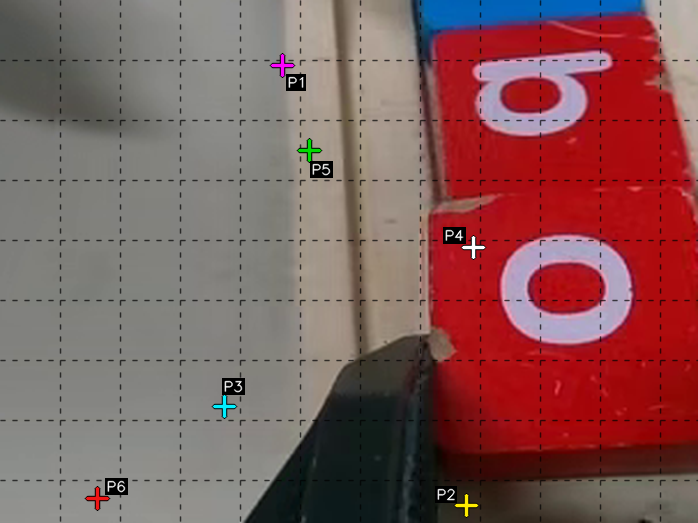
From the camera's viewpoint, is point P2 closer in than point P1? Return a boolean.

true

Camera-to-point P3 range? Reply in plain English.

Somewhere near 11.3 cm.

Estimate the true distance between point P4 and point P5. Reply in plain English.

About 3.6 cm apart.

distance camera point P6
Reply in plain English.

Depth: 10.9 cm.

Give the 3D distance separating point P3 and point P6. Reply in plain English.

1.7 cm

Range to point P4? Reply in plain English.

About 9.8 cm from the camera.

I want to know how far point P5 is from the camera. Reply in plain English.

Roughly 12.6 cm from the viewpoint.

